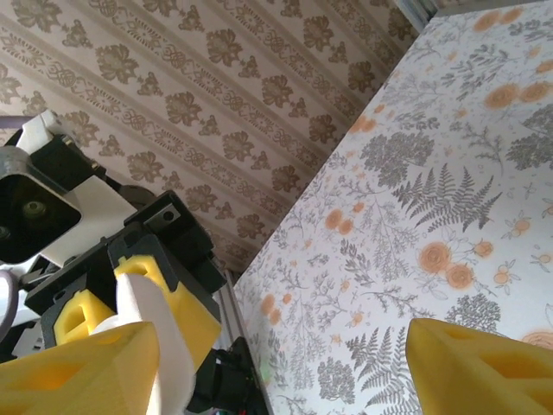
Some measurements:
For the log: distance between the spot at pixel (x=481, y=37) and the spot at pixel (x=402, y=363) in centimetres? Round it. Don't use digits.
fifty-one centimetres
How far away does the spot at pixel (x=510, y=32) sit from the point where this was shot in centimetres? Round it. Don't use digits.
forty-nine centimetres
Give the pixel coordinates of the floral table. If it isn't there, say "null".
(x=449, y=172)
